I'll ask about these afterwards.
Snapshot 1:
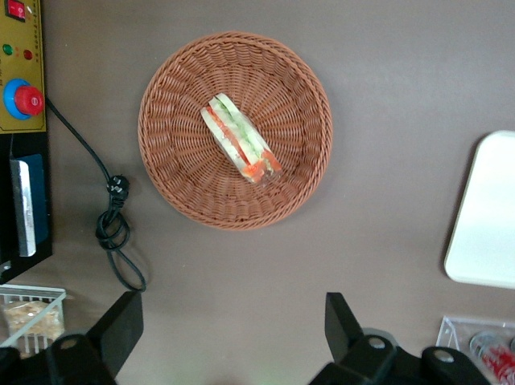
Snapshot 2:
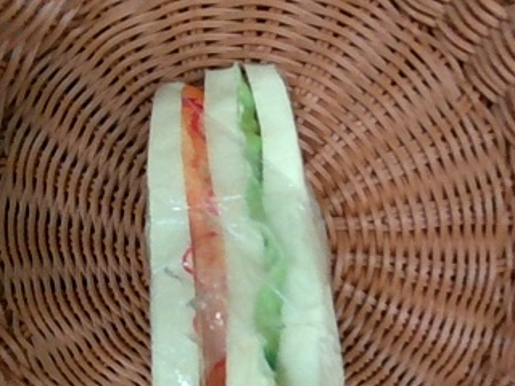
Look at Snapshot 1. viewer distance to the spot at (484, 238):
53 centimetres
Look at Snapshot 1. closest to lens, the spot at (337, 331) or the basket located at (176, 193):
the spot at (337, 331)
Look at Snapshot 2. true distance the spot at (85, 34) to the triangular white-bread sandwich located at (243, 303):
14 centimetres
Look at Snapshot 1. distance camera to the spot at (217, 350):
62 centimetres
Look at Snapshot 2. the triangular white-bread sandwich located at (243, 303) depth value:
17 centimetres
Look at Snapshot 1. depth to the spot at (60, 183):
55 centimetres
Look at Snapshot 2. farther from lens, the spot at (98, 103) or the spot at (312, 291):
the spot at (98, 103)
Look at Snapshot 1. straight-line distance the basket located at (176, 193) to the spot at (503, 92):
53 centimetres
